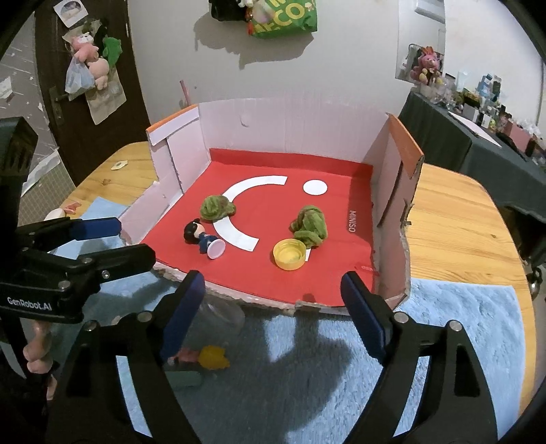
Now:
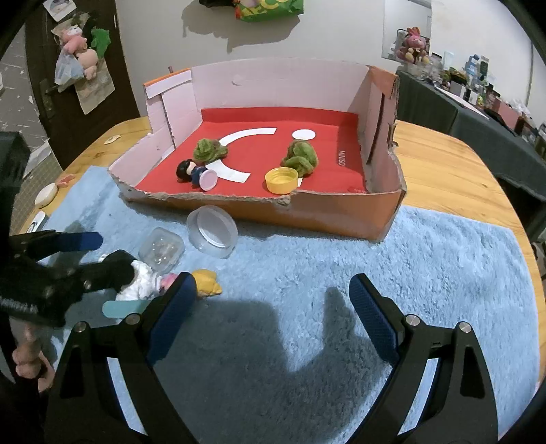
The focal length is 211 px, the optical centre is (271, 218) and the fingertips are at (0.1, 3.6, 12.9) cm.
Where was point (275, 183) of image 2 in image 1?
[283, 260]
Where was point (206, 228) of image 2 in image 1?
[214, 305]
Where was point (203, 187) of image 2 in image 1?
[211, 255]
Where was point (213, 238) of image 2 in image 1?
[221, 313]
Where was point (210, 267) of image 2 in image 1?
[218, 341]
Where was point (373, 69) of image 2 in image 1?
[393, 120]
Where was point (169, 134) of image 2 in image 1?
[176, 179]
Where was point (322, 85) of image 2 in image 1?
[337, 133]
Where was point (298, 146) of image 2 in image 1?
[308, 217]
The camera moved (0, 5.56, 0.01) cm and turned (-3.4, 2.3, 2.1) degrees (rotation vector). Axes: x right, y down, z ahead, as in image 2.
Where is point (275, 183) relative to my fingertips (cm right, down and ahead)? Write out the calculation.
Match in image 1: (283, 260)
Lens distortion: small
Corrected for the turn = (283, 260) rotated by (3.4, -2.3, -2.1) degrees = (276, 247)
Disparity in y = 247 - 183 = 64 px
Pixels from centre = 247 - 218 = 29 px
Depth = (focal length · move down - pixels from centre · move ahead) / disparity = (211 · 5.56 - 29 · 0.01) / 64 = (1173.16 - 0.29) / 64 = 1172.87 / 64 = 18.3 cm
Right of the camera = (x - centre x) · depth / focal length = (275 - 271) · 18.3 / 211 = 0.3 cm
Down from the camera = (y - centre y) · depth / focal length = (183 - 218) · 18.3 / 211 = -3.0 cm
Offset = (right, down, depth) - fingertips = (0.3, -3.0, 18.3) - (0.1, 3.6, 12.9) = (0.2, -6.6, 5.4) cm
Would the fingertips close on that exact spot? no
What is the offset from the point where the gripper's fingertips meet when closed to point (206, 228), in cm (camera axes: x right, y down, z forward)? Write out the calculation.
Match in image 1: (214, 305)
Lens distortion: too large to triangulate
Depth ≈ 15.8 cm
Right of the camera = (x - centre x) · depth / focal length = (206 - 271) · 15.8 / 211 = -4.9 cm
Down from the camera = (y - centre y) · depth / focal length = (228 - 218) · 15.8 / 211 = 0.7 cm
Offset = (right, down, depth) - fingertips = (-4.9, 0.7, 15.8) - (0.1, 3.6, 12.9) = (-5.0, -2.9, 2.9) cm
Would the fingertips close on that exact spot? no
